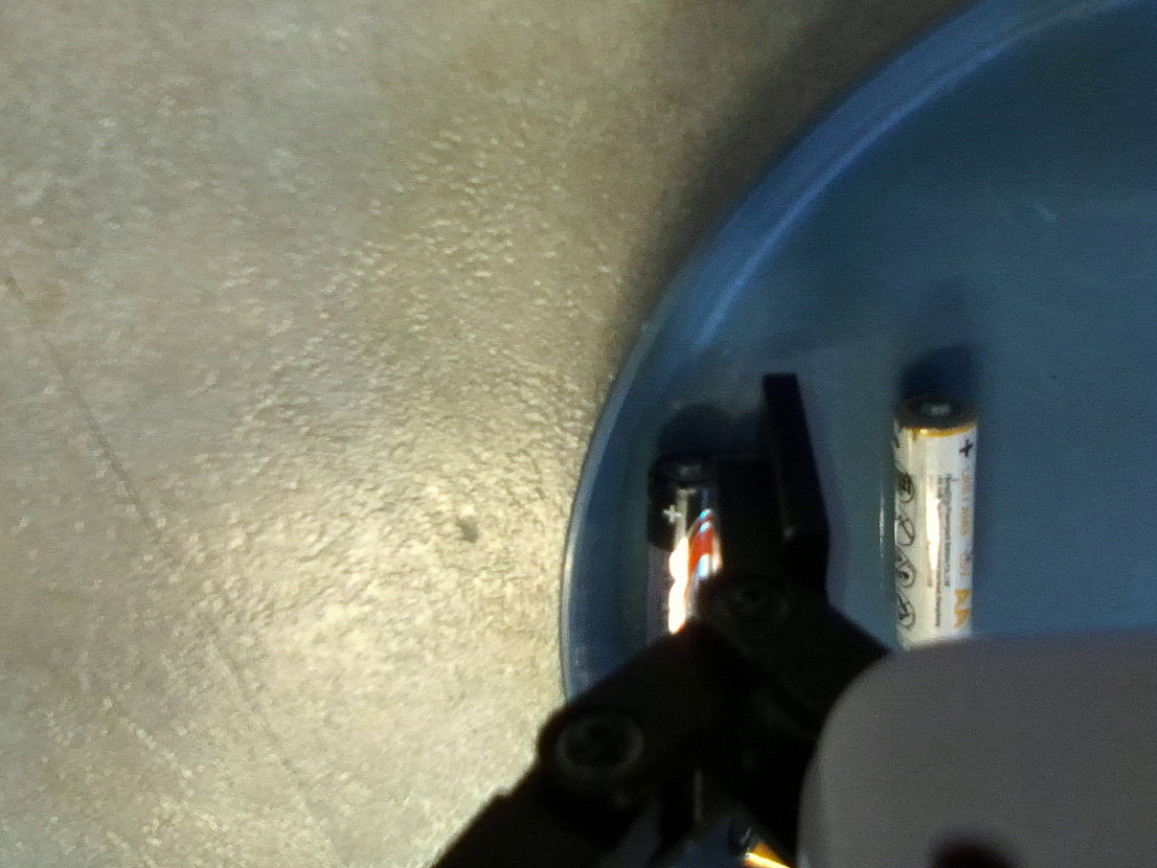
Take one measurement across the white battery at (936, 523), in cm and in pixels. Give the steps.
Physical size: about 1.4 cm
Edge pixels: (891, 522), (973, 525)
Size in the image = sqrt((973 - 891)^2 + (525 - 522)^2) = 82 px
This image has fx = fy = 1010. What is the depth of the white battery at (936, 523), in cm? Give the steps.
Depth = focal length * physical size / size in the image = 1010 * 1.4 / 82 = 17.2 cm
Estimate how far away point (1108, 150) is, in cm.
16.5
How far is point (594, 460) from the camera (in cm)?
16.0
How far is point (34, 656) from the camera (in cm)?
20.1
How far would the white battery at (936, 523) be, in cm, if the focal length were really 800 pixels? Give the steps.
Depth = focal length * physical size / size in the image = 800 * 1.4 / 82 = 13.7 cm
